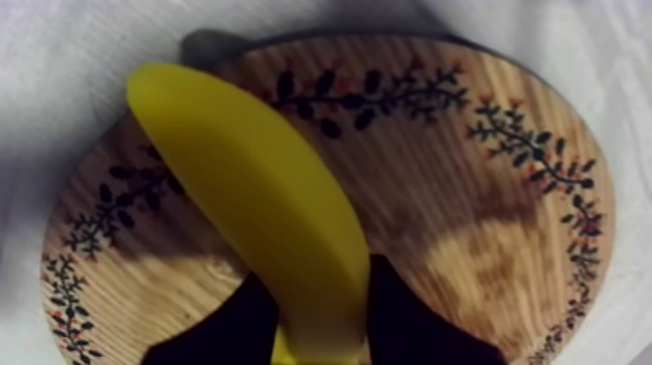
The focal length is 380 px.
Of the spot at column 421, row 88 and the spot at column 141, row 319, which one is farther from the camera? The spot at column 141, row 319.
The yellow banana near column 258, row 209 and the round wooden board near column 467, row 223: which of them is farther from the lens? The round wooden board.
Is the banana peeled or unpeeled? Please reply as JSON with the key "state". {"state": "unpeeled"}
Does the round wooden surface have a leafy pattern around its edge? Yes, it does.
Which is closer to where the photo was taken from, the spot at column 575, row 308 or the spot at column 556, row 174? The spot at column 556, row 174.
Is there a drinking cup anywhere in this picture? No, there is no cup in view.
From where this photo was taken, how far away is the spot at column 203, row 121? 0.083 meters.
